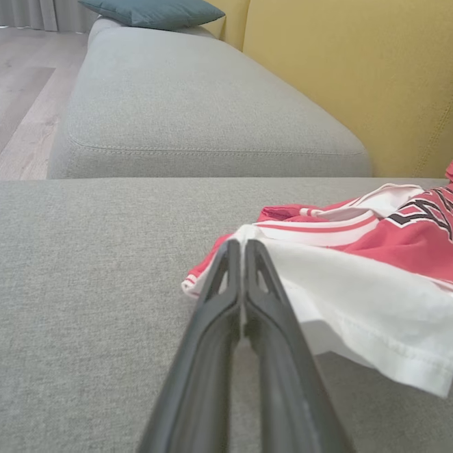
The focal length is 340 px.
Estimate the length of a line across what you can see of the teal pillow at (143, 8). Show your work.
True size ≈ 56.5 cm
Edges: (88, 8), (217, 8)
Apparent size = 217 − 88 = 129 px
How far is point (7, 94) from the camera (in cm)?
146.3
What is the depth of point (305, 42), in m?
0.924
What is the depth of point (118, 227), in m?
0.255
